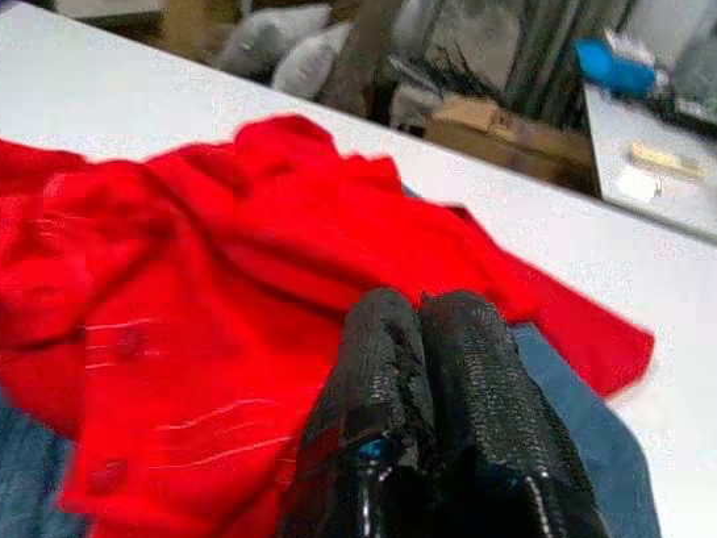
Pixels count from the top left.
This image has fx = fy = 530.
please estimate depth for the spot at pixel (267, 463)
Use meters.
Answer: 0.156 meters from the camera.
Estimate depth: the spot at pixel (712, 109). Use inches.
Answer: Around 45.8 inches.
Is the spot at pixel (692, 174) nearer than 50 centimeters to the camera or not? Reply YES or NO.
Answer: NO
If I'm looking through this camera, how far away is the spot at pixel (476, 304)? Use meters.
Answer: Close to 0.082 meters.
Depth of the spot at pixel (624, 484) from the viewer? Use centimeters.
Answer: Maybe 25.3 centimeters.
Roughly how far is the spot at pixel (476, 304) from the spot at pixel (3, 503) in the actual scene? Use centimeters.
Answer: Approximately 20.2 centimeters.
